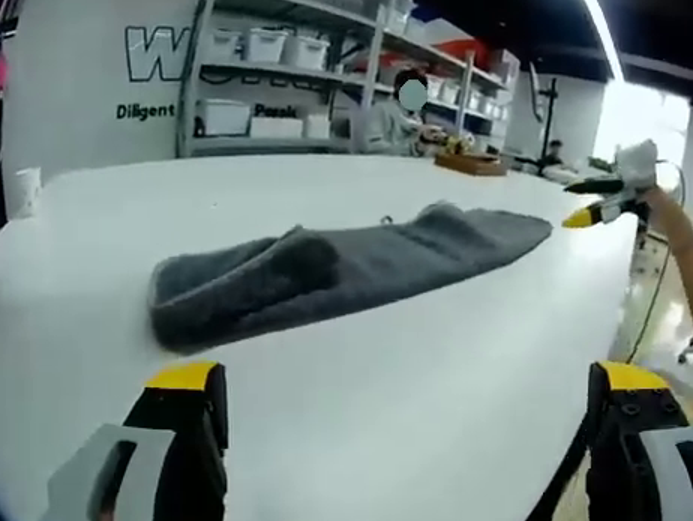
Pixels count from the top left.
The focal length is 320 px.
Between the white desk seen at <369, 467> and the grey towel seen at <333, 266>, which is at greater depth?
The grey towel
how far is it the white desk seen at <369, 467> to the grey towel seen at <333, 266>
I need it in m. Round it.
0.2 m
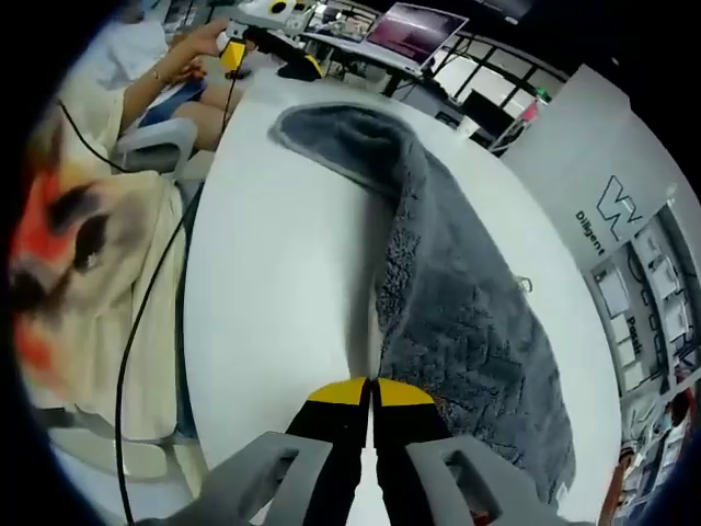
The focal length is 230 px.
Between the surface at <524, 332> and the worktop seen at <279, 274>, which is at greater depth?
The surface at <524, 332>
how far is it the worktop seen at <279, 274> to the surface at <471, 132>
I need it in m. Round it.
0.9 m
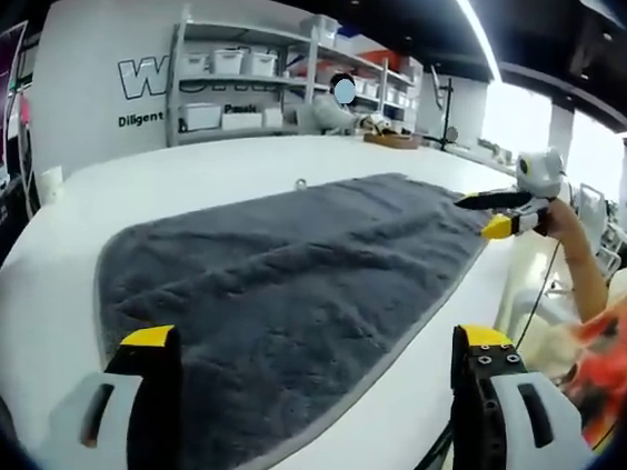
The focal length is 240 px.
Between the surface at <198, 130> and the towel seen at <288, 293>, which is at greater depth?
The surface at <198, 130>
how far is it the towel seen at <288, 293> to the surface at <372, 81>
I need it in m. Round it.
3.9 m
